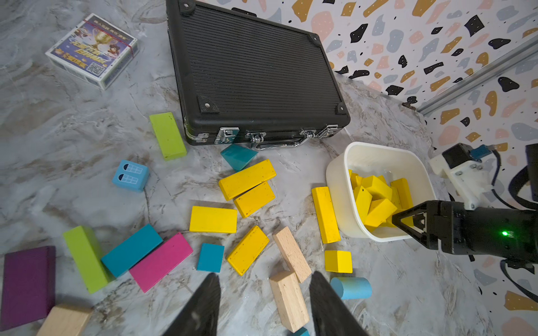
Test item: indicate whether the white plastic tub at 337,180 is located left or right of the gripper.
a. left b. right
b. right
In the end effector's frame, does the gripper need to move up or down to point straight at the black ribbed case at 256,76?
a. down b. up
b. up
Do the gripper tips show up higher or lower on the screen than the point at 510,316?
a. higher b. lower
a. higher
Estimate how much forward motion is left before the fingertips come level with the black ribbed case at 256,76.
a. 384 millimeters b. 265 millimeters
b. 265 millimeters
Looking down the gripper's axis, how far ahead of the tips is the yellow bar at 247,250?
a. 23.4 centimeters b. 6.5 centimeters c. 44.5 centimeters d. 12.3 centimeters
d. 12.3 centimeters
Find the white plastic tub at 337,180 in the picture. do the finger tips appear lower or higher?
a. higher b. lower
b. lower
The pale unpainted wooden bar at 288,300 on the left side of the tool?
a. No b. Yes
a. No
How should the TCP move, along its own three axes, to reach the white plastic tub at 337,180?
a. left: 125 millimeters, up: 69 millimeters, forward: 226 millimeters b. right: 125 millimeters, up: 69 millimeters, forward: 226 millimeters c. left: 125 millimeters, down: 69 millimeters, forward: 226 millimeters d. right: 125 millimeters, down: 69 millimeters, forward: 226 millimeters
d. right: 125 millimeters, down: 69 millimeters, forward: 226 millimeters
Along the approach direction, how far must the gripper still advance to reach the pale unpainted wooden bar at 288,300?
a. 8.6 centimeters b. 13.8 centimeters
a. 8.6 centimeters
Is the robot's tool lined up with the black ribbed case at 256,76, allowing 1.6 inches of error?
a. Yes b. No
b. No
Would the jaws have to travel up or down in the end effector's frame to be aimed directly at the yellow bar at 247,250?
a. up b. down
b. down
